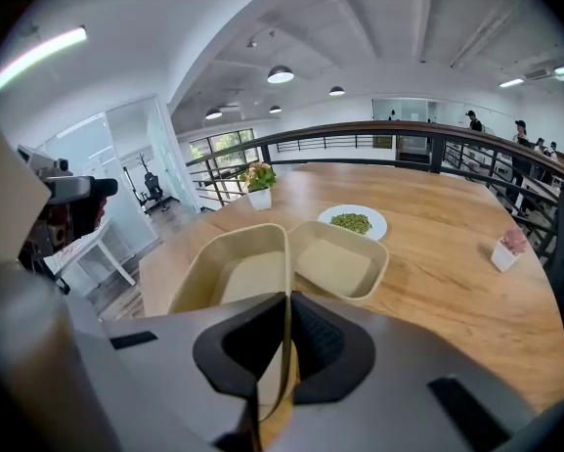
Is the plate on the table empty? No, there are small green pieces on it.
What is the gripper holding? The rim of a beige plastic container.
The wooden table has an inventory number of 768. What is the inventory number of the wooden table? 768
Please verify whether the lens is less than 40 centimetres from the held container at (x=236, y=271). Yes
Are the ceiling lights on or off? They are on.
